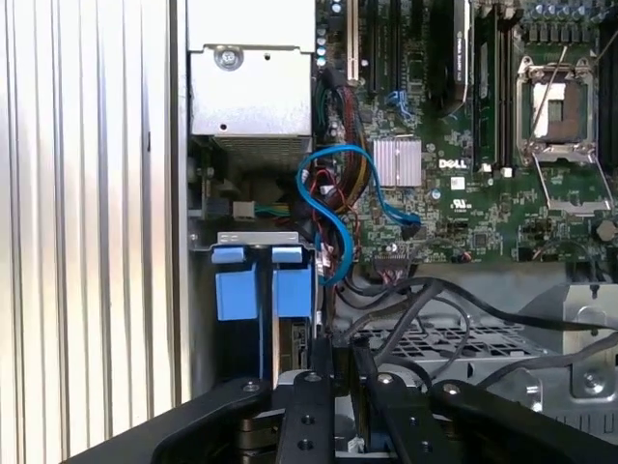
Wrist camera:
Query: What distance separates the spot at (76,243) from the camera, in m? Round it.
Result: approx. 0.35 meters
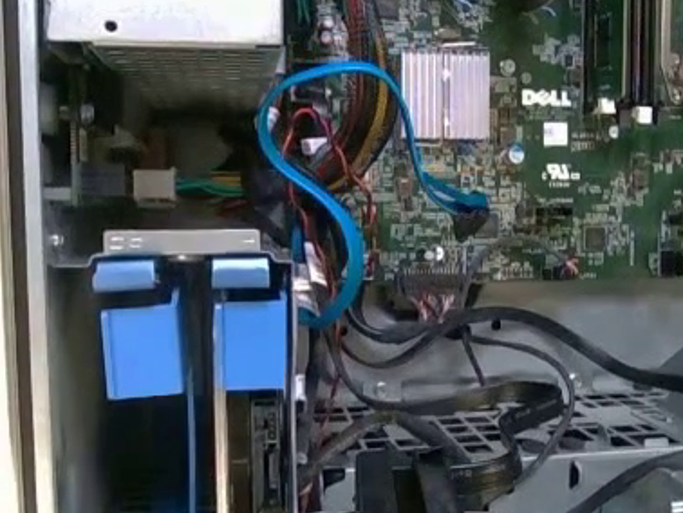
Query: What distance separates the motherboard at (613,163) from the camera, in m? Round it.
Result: approx. 0.37 meters
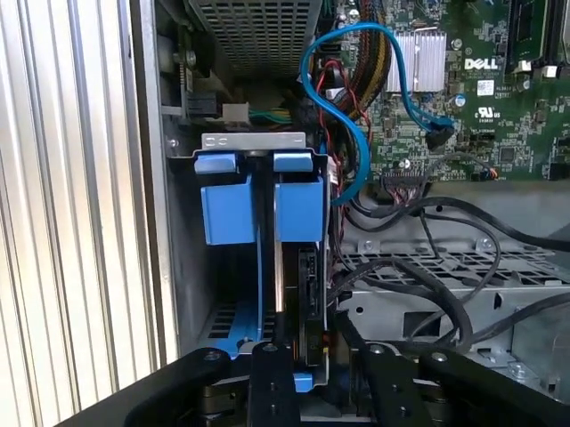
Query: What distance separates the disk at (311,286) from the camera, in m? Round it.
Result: approx. 0.17 meters
